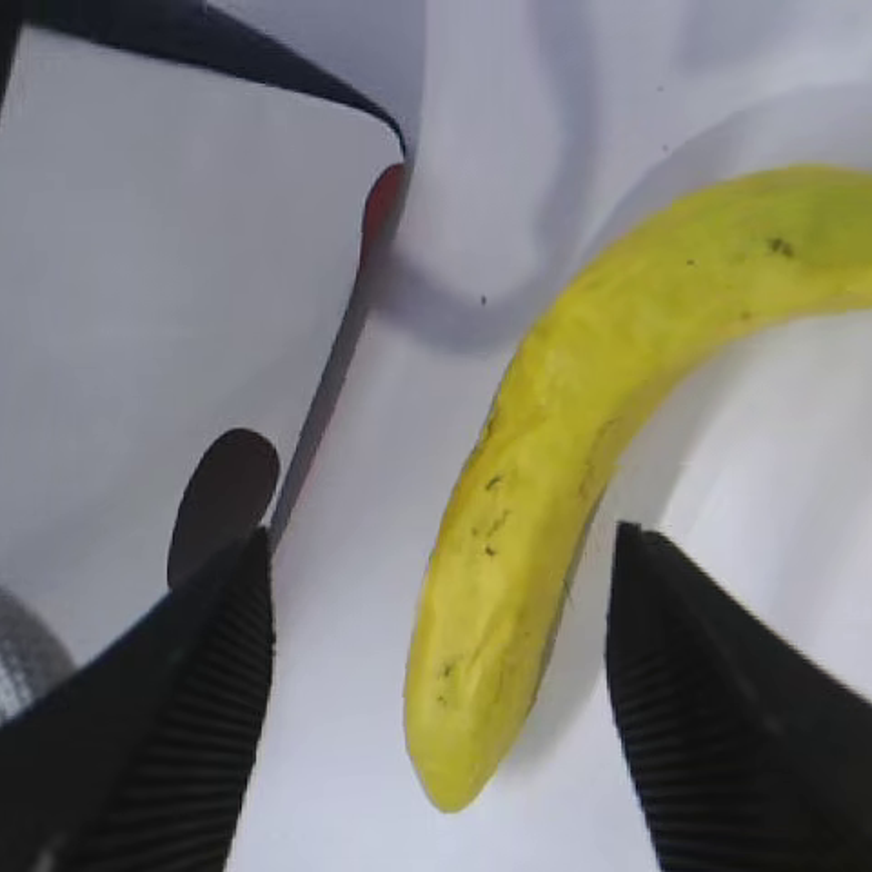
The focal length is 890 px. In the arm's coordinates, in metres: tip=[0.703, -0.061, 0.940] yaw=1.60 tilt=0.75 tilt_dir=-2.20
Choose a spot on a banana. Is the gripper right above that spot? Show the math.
Banana: pixel (622, 418)
Going straight down, the gripper lands at: (720, 504)
Gap right in the picture ≈ -0.012 m
Gap up in the picture ≈ 0.021 m
Picture right, in the arm's axes = (cos(yaw), sin(yaw)) = (cos(1.60), sin(1.60)) = (-0.029, 1.000)
Picture up, in the arm's axes = (-sin(yaw), cos(yaw)) = (-1.000, -0.029)
Move = gap right * picture right + gap up * picture up = -0.012 * (-0.029, 1.000) + 0.021 * (-1.000, -0.029) = (-0.021, -0.013) m
New position = tip + move = (0.703, -0.061) + (-0.021, -0.013) = (0.682, -0.074) m
Length of the move = sqrt((-0.021)^2 + (-0.013)^2) = 0.025 m
Lined up (within 0.02 m)? 0.025 >= 0.02, so no
